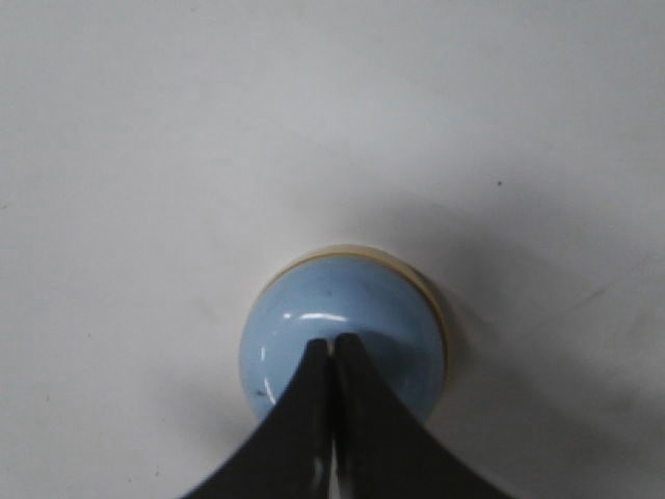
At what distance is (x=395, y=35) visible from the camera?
0.533 feet

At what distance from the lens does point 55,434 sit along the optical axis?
18.0cm

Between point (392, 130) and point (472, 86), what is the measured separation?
28mm

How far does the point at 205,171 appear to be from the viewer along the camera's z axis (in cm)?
17.1

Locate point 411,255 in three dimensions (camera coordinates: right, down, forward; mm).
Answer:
(27, 6, 165)

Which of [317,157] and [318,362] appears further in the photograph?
[317,157]

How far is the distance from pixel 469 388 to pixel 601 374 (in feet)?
0.13

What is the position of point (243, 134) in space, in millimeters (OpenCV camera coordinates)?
(-28, -34, 169)

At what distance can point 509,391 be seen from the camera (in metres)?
0.16

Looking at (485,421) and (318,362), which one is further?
(485,421)

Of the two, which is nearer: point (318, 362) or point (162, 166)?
point (318, 362)

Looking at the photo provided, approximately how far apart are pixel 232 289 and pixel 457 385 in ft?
0.26

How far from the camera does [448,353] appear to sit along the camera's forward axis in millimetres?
165

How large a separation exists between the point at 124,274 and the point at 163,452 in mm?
62

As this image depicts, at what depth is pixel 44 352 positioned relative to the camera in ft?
0.59

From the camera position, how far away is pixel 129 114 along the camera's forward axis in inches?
6.79

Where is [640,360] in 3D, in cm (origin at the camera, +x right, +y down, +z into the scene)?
(9.6, 3.8, 15.9)

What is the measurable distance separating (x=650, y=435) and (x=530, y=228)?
0.244 ft

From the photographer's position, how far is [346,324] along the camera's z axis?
0.423 ft

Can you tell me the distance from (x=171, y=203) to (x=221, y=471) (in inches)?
4.72

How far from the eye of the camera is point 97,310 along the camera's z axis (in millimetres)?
177
